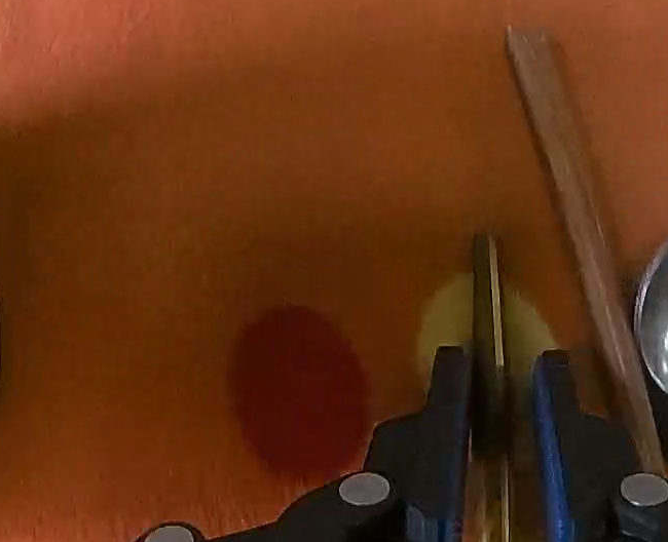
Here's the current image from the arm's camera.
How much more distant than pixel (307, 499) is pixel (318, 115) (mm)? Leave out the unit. 62
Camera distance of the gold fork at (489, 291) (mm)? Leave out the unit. 129
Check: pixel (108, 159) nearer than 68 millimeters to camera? No.
